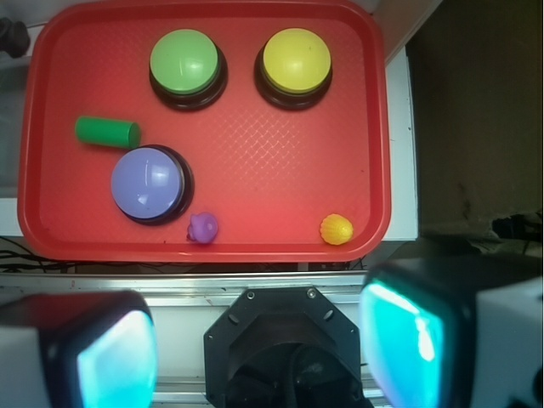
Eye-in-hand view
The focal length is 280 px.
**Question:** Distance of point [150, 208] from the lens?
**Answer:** ~0.274 m

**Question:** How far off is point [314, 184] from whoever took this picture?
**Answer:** ~0.302 m

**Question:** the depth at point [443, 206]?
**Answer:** ~0.307 m

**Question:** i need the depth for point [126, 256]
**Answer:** ~0.285 m

